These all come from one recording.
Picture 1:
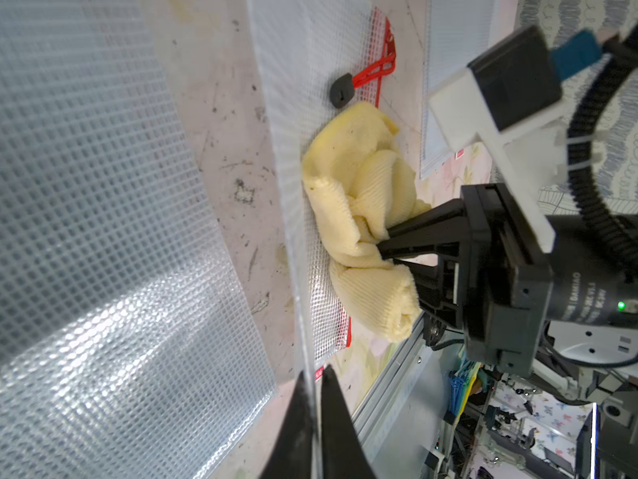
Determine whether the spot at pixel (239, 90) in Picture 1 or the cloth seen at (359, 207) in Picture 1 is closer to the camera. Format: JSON {"value": "spot at pixel (239, 90) in Picture 1"}
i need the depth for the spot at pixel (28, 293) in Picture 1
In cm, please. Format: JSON {"value_cm": 8.3}
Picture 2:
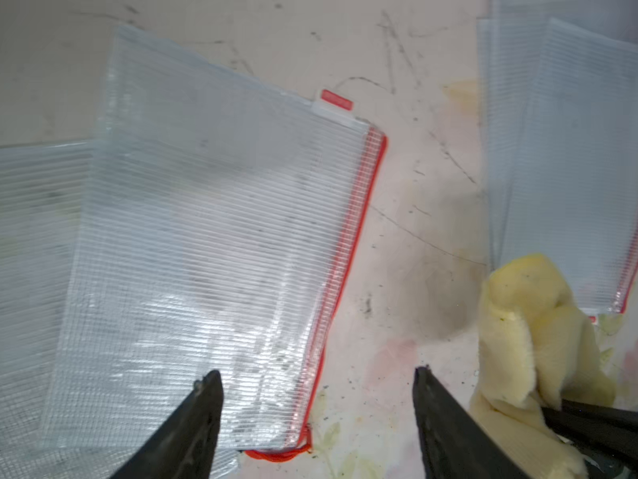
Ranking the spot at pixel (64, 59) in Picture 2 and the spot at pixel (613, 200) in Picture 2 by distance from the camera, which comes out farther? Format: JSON {"value": "spot at pixel (613, 200) in Picture 2"}
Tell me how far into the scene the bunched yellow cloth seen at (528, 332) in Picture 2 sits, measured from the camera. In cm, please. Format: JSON {"value_cm": 14.8}
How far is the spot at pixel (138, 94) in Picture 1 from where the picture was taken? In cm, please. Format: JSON {"value_cm": 9.1}
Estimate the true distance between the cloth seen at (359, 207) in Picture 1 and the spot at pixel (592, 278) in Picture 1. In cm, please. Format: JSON {"value_cm": 12.4}
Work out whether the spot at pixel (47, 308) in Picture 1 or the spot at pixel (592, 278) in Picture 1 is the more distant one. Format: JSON {"value": "spot at pixel (592, 278) in Picture 1"}
